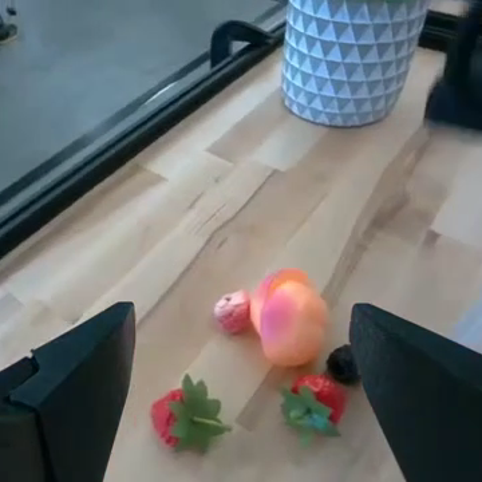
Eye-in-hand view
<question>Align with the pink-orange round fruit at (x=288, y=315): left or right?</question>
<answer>right</answer>
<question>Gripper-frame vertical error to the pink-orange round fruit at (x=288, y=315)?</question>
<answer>down: 8.1 cm</answer>
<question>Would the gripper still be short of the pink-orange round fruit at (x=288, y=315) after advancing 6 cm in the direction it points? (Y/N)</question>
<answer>Y</answer>
